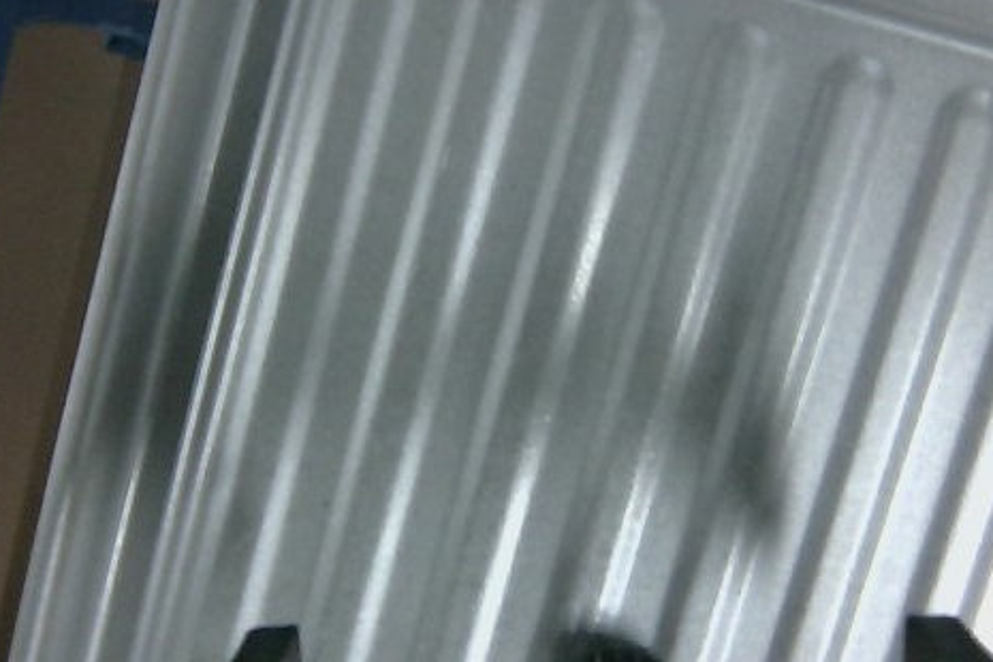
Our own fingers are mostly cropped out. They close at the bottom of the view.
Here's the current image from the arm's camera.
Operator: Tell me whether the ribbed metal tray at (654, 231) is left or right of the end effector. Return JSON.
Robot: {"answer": "right"}
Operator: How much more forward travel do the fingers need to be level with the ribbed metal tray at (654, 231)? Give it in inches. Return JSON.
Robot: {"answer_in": 0.5}
